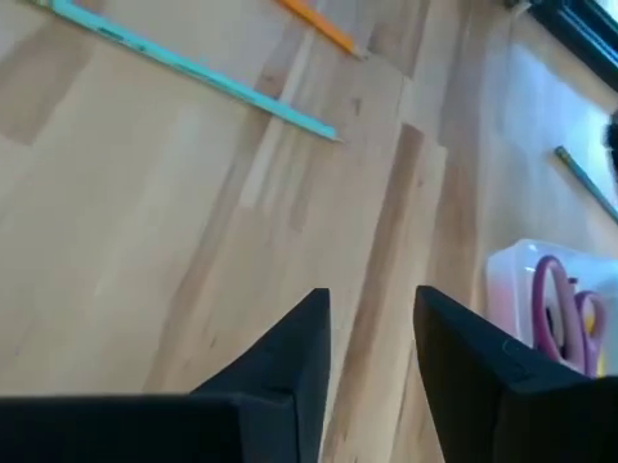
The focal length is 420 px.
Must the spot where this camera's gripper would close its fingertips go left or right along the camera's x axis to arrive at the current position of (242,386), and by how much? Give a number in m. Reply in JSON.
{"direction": "left", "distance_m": 0.025}

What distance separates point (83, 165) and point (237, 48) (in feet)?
0.366

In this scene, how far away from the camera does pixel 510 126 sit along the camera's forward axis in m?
0.355

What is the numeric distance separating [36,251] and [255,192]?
0.104 metres

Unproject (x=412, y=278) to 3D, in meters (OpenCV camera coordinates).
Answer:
(0.067, 0.030, 0.266)

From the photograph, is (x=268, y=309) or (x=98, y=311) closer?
(x=98, y=311)

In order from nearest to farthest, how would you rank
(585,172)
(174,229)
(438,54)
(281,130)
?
(174,229), (281,130), (438,54), (585,172)

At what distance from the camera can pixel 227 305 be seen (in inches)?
8.23

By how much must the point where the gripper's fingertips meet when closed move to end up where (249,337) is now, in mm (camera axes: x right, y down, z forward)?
(-46, 34, 101)

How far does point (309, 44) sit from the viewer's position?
0.895 ft

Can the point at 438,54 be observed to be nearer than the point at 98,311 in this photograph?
No

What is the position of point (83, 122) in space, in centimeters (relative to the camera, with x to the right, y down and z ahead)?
(-10.5, -5.1, 19.9)

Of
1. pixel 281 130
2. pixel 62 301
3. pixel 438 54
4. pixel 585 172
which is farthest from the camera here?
pixel 585 172

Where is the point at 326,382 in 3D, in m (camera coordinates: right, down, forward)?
(0.004, 0.032, 0.088)

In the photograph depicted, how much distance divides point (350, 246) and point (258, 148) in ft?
0.257

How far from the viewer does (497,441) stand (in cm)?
6.0

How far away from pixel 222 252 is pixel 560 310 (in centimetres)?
25.0

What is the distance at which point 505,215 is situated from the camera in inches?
12.74

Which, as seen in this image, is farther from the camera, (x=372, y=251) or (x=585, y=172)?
(x=585, y=172)

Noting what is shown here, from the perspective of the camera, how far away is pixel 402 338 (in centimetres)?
25.1

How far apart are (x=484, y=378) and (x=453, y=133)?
0.940 ft

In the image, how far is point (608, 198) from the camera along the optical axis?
1.317ft

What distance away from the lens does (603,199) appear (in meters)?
0.393

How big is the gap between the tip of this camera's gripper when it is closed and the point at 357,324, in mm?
136

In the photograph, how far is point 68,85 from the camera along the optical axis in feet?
0.656

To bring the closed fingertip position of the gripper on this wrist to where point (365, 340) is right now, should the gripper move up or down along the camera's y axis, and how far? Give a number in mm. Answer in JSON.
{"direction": "down", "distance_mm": 44}

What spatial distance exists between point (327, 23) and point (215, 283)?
190 mm
